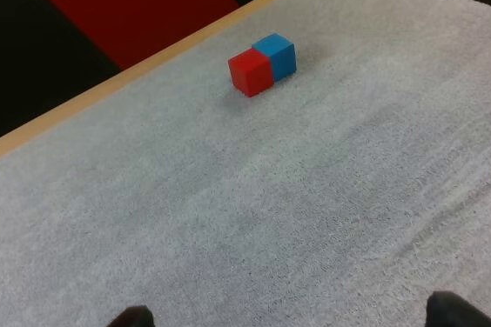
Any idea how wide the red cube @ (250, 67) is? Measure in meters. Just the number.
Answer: 0.054
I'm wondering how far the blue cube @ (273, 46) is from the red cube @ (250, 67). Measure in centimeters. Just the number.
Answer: 4.8
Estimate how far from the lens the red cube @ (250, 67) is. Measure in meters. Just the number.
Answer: 0.649
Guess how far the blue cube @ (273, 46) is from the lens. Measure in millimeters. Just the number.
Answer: 671
